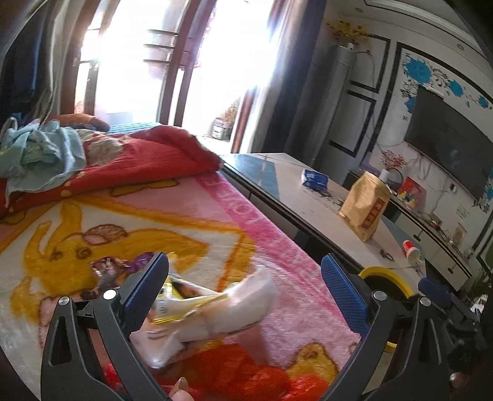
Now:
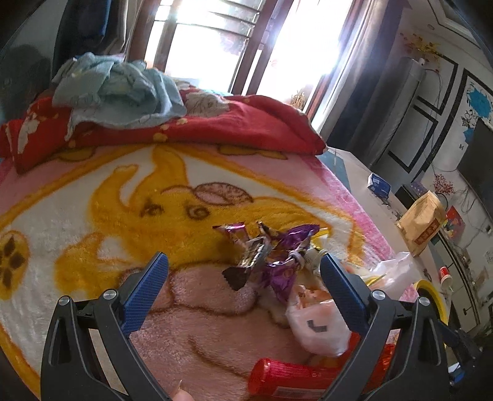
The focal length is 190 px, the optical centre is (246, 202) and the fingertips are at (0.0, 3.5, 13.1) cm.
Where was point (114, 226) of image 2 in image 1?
[36, 270]
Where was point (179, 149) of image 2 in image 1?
[80, 200]
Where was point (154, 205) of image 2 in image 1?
[57, 252]
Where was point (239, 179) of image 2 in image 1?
[121, 218]
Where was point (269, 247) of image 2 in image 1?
[112, 274]
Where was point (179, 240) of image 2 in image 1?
[70, 275]
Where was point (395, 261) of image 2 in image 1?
[249, 277]
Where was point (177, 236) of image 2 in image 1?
[70, 272]
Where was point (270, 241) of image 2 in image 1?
[116, 270]
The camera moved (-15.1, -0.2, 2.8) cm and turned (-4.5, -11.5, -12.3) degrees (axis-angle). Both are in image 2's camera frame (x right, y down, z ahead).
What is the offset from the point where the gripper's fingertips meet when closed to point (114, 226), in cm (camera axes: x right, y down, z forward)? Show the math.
Same point in image 1: (36, 270)
Lens distortion: too large to triangulate
Depth ~ 16.4 cm
Right of the camera ~ -13.9 cm
Down from the camera ~ 2.5 cm
Offset = (right, down, depth) - fingertips = (-13.9, 2.5, 16.4) - (0.0, 3.5, 13.1) = (-13.9, -1.0, 3.3) cm
Between the fingers? no
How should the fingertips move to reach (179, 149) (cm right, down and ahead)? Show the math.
Same point in image 1: (80, 200)
Lens distortion: too large to triangulate
Depth ~ 30.5 cm
Right of the camera ~ -11.4 cm
Down from the camera ~ -9.2 cm
Offset = (right, down, depth) - fingertips = (-11.4, -9.2, 30.5) - (0.0, 3.5, 13.1) = (-11.4, -12.7, 17.4) cm
Between the fingers? no
